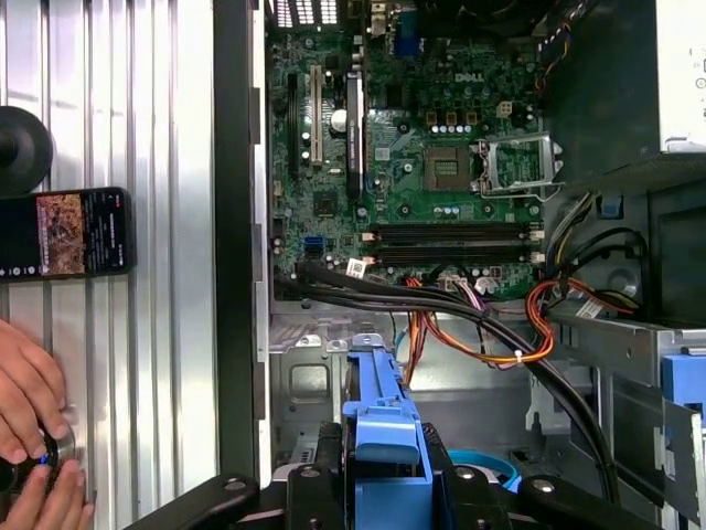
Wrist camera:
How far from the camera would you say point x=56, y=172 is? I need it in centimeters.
40.5
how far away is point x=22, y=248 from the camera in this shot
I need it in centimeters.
39.2
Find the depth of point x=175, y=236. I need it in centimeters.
40.6
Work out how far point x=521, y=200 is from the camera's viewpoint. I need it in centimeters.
39.3
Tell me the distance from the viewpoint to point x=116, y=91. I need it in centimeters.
40.7
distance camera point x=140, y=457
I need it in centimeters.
40.2
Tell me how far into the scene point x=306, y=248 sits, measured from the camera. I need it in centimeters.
38.6
